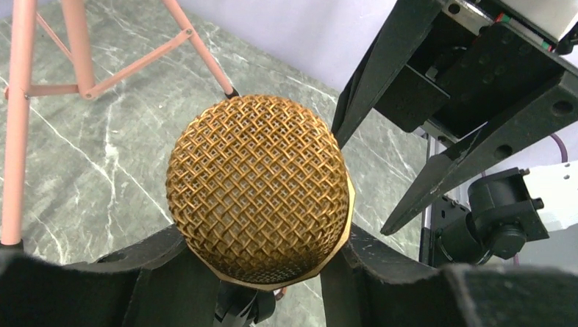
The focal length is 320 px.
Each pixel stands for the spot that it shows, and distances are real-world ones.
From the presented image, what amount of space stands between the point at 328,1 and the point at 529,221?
47.0cm

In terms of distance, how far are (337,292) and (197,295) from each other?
43mm

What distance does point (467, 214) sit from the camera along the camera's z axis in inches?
17.23

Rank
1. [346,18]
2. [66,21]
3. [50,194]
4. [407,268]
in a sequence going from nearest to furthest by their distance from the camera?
[407,268] → [66,21] → [50,194] → [346,18]

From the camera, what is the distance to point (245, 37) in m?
0.682

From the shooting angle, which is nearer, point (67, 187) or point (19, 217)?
point (19, 217)

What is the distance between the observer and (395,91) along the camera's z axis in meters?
0.216

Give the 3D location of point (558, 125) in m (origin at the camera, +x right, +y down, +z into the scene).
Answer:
(0.134, -0.019, 0.157)

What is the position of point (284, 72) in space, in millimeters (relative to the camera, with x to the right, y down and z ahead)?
(-9, -178, 623)

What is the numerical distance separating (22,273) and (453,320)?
5.0 centimetres

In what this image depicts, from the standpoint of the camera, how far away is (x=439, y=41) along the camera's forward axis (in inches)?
7.38

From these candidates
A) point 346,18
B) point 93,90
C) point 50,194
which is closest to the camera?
point 50,194

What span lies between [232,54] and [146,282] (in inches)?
23.29

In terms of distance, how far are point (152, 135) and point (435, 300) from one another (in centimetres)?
44.0

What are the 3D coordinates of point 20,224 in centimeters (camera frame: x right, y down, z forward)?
(-23.6, 5.4, 27.4)

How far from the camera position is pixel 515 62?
0.162 m

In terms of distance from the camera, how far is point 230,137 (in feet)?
0.257

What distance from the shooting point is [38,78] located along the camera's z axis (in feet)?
1.376

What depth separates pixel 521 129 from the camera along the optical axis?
0.542 feet

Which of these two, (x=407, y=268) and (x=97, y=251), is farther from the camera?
(x=97, y=251)

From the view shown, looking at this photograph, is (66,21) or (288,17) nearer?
(66,21)

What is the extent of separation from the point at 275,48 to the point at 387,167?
0.342m

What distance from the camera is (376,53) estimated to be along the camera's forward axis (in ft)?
0.583
